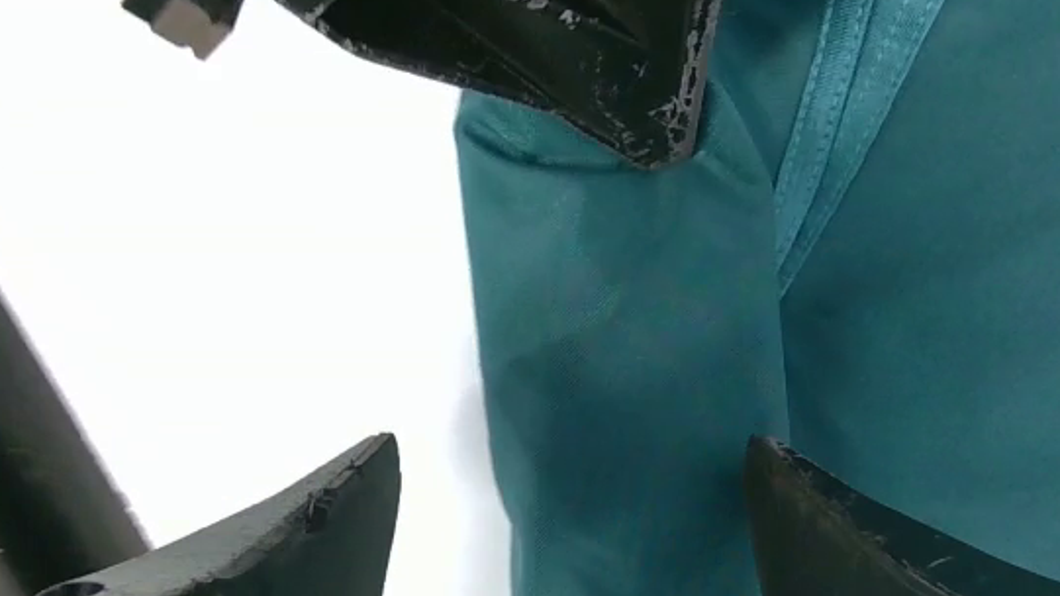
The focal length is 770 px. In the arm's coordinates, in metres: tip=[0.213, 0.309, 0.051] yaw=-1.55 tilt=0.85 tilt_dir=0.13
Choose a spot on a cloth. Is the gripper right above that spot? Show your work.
Cloth: at (912, 269)
Spot straight below the gripper: (571, 439)
Error right in the picture ≈ 0.076 m
Error up in the picture ≈ 0.035 m
Picture right, in the arm's axes = (cos(yaw), sin(yaw)) = (cos(-1.55), sin(-1.55)) = (0.021, -1.000)
Picture up, in the arm's axes = (-sin(yaw), cos(yaw)) = (1.000, 0.021)
Move = error right * picture right + error up * picture up = 0.076 * (0.021, -1.000) + 0.035 * (1.000, 0.021) = (0.037, -0.075) m
New position = tip + move = (0.213, 0.309) + (0.037, -0.075) = (0.250, 0.234) m
Length of the move = sqrt(0.037^2 + (-0.075)^2) = 0.084 m
Lined up (within 0.02 m)? 0.084 >= 0.02, so no
